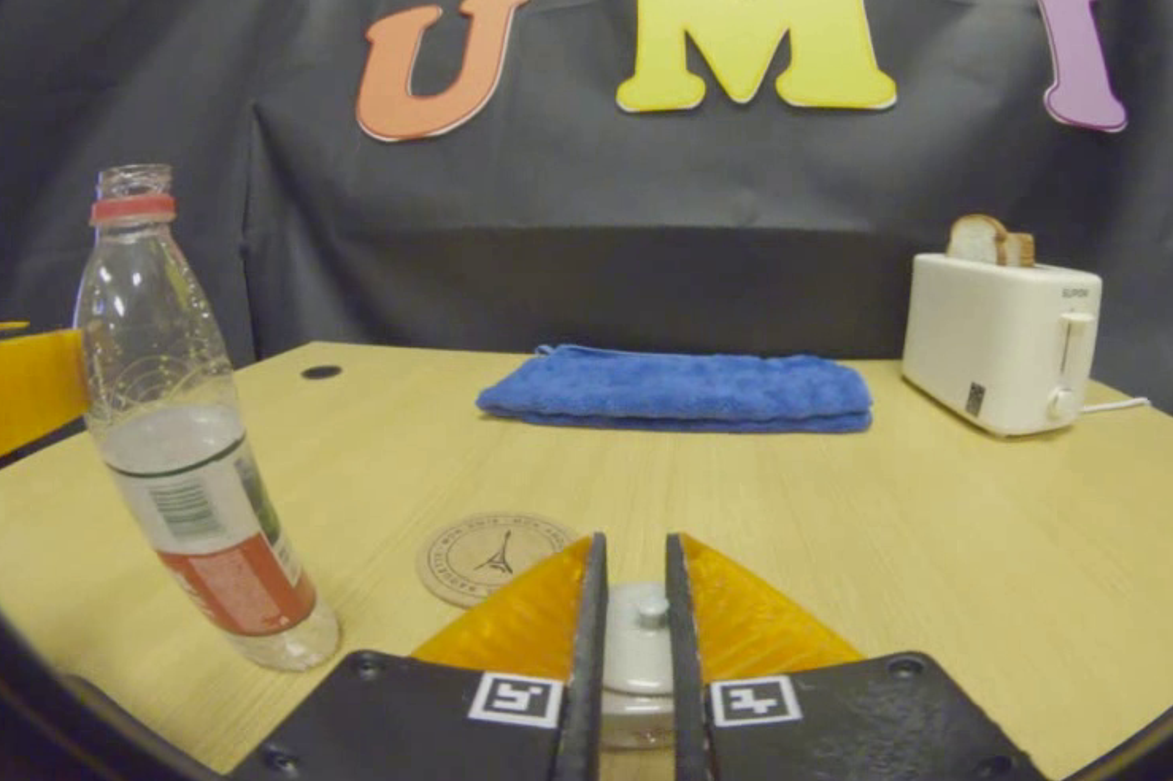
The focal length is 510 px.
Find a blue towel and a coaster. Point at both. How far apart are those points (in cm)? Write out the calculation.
Blue towel: pixel (580, 384), depth: about 48.6 cm
Coaster: pixel (488, 546), depth: about 25.2 cm
Offset across the image: about 7.9 cm
Depth offset = 48.6 - 25.2 = 23.4 cm
Distance = sqrt(offset across the image^2 + depth offset^2) = sqrt(7.9^2 + 23.4^2) = 24.7 cm
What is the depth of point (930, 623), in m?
0.181
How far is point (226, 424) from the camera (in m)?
0.131
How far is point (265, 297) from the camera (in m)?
0.733
